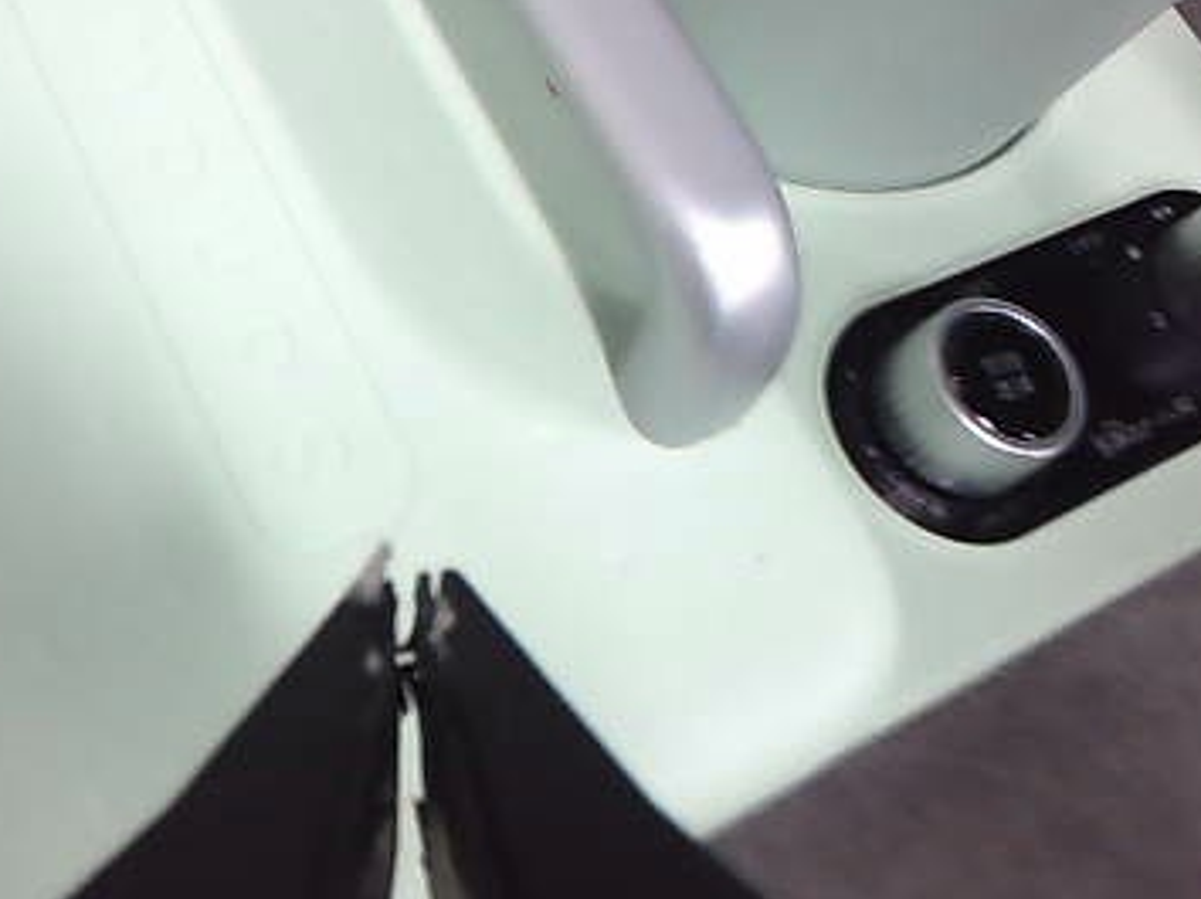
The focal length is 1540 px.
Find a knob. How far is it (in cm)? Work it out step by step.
Location: (982, 388)
Endpoints: (897, 452), (1060, 343)
Span in the image = sqrt((1060 - 897)^2 + (452 - 343)^2) = 196 px
Real span: about 3.8 cm
Depth = focal length * real span / span in the image = 1540 * 3.8 / 196 = 29.9 cm
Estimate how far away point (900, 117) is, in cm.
30.1
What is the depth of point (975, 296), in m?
0.315
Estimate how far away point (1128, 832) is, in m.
0.337
